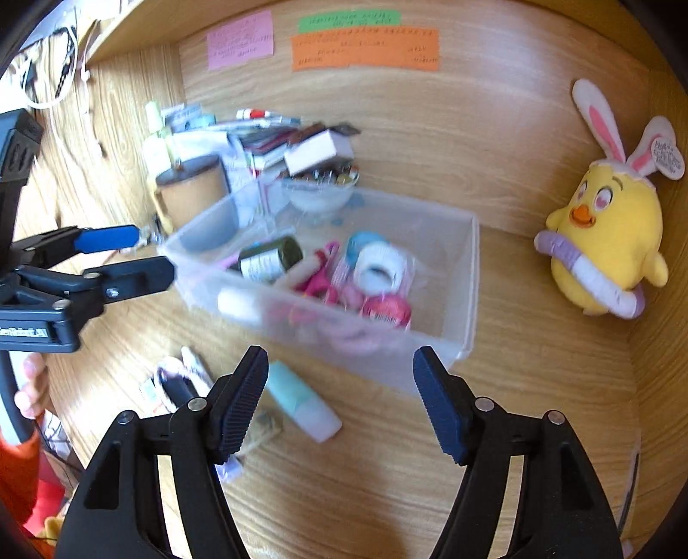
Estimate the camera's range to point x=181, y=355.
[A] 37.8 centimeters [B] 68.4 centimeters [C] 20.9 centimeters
C

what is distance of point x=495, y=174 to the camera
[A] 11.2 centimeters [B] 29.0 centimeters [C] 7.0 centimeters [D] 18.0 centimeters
B

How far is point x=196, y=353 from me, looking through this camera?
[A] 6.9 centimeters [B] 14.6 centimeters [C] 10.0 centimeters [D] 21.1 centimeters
D

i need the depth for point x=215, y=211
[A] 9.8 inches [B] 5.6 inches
A

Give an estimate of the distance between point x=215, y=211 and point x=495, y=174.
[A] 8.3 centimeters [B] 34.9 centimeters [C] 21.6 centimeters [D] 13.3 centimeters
B

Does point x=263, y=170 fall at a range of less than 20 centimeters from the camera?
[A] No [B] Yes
A

